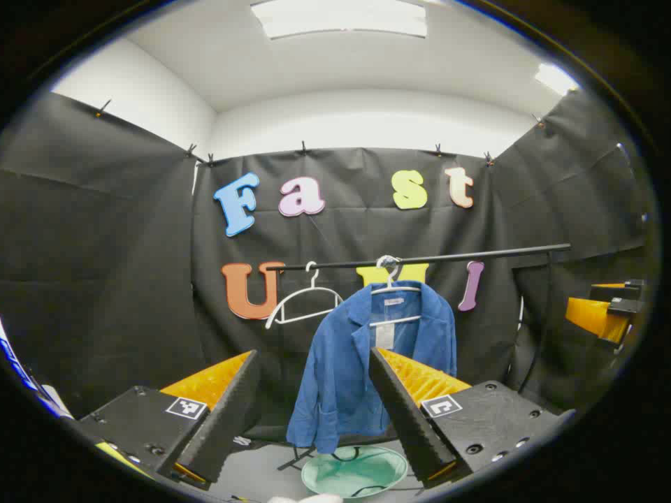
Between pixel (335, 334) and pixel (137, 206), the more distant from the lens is pixel (137, 206).
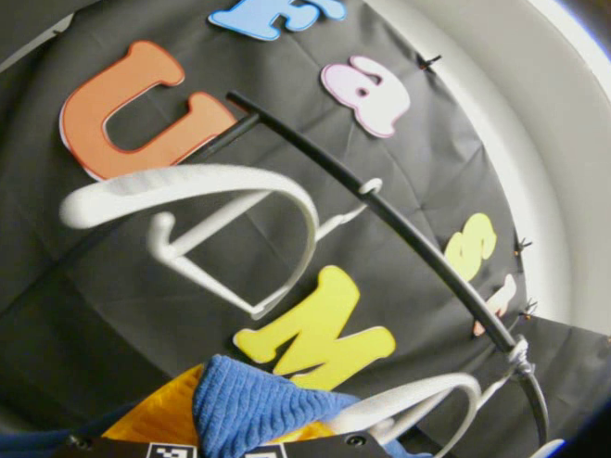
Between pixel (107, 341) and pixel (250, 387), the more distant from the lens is pixel (107, 341).
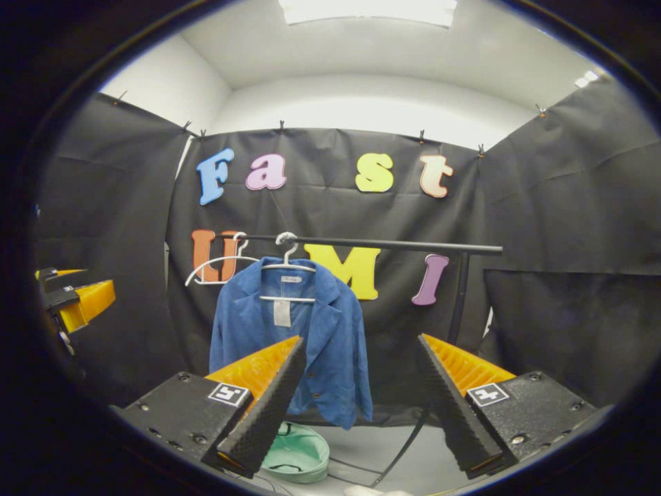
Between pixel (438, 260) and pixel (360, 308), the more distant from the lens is pixel (438, 260).
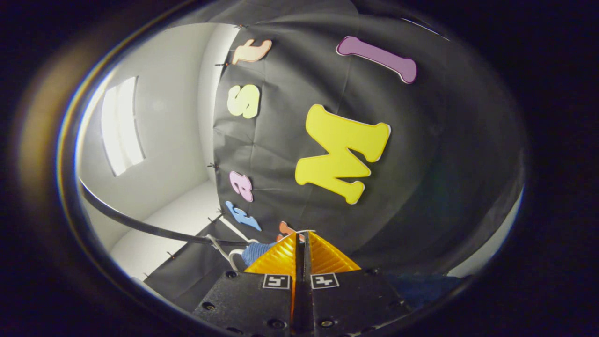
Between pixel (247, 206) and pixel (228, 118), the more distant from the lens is pixel (247, 206).
